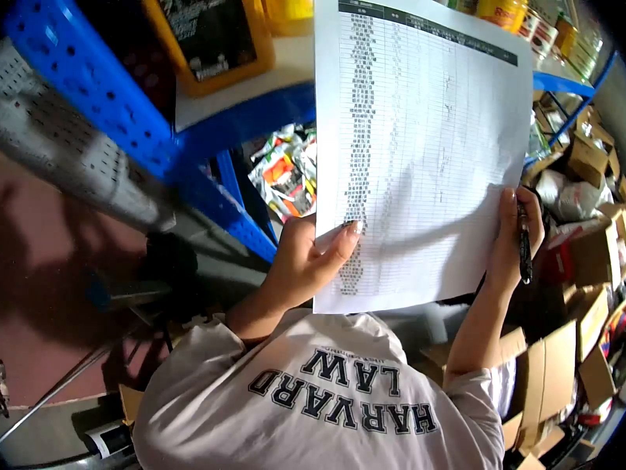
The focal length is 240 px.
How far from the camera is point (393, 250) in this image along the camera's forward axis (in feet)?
0.673

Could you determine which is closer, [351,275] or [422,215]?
[422,215]

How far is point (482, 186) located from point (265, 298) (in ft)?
0.781

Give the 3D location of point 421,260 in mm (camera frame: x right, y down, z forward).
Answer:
(103, 24, 211)

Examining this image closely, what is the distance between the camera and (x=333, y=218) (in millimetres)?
193

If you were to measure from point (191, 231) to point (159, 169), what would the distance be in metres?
1.384

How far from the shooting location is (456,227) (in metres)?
0.200

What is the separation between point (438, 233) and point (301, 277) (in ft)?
0.426

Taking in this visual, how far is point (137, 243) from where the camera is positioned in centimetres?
105.6

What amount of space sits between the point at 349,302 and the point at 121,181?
121.0cm

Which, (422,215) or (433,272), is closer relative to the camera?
(422,215)

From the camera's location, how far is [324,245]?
0.205m

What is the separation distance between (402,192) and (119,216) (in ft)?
4.385

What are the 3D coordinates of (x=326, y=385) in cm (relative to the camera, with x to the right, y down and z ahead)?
(1.7, 15.8, 21.8)

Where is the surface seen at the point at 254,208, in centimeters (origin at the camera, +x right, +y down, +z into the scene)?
(-16.4, -7.4, 66.6)

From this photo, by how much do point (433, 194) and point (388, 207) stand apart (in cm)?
4.4

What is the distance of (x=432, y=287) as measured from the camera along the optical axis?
0.743 ft

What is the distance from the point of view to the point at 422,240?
0.665 ft

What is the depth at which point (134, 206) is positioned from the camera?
3.431 ft

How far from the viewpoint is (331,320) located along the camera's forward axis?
43.2cm
